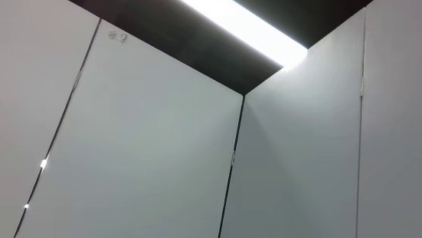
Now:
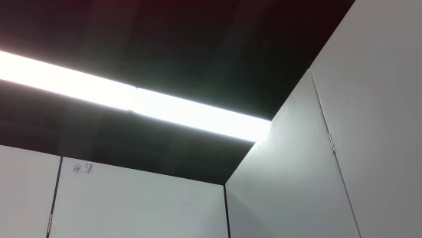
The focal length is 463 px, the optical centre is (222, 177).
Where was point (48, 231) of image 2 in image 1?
[74, 86]
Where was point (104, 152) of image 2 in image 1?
[126, 23]
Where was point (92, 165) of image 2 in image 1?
[127, 36]
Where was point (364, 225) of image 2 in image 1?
[365, 171]
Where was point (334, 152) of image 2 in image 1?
[361, 97]
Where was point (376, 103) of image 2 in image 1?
[418, 64]
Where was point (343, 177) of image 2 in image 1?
[361, 123]
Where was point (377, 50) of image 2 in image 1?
out of view
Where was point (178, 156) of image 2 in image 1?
[198, 51]
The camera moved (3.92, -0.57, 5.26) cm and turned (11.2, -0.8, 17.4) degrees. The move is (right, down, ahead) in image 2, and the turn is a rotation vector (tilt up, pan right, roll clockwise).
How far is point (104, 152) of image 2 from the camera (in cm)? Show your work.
Same point in image 1: (126, 23)
Lens distortion: small
Corrected for the turn = (126, 23) rotated by (-11.2, 0.8, -17.4) degrees = (109, 150)
Disparity in x = 109 - 104 = 5 px, too small to triangulate
Estimated depth ≈ 354.9 cm
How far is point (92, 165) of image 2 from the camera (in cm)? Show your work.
Same point in image 1: (127, 36)
Lens distortion: small
Corrected for the turn = (127, 36) rotated by (-11.2, 0.8, -17.4) degrees = (114, 162)
Disparity in x = 114 - 92 = 22 px
Pixels from centre = 114 - 222 = -108 px
Depth = (focal length * move right - pixels from centre * move ahead) / disparity = (463 * 3.92 - (-108) * 5.26) / 22 = (1814.96 - (-568.08)) / 22 = 2383.04 / 22 = 108.3 cm
